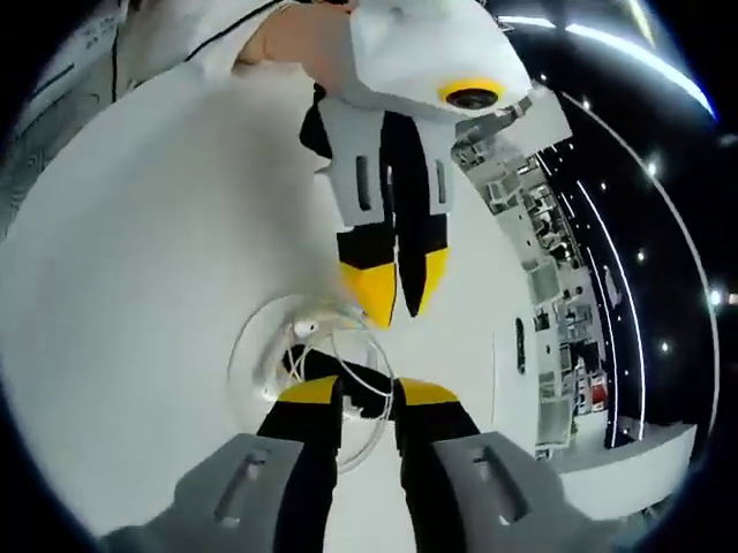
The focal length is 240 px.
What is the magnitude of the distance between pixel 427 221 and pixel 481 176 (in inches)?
148.22

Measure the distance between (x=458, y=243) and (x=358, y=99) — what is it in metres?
0.322

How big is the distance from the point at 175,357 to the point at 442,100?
16.6 centimetres

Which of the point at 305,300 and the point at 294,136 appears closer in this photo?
the point at 305,300

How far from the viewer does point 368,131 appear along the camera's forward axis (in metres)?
0.101

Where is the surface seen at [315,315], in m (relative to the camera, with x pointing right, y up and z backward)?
(-0.034, -0.026, -0.152)

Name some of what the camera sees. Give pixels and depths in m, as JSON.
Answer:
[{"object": "coil", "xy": [292, 356], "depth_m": 0.132}]

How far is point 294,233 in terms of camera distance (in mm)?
160

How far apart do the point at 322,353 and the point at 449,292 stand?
198 millimetres

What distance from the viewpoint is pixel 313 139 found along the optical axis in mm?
104

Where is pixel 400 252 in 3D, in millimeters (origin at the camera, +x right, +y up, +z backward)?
(22, 15, -162)

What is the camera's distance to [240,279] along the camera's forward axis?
0.407 feet

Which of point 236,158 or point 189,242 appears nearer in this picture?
point 189,242

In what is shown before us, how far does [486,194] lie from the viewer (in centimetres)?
299.2

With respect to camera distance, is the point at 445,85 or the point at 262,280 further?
the point at 262,280

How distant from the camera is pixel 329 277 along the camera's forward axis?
169 mm

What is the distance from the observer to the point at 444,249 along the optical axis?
154mm

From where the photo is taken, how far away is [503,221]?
101.26 inches
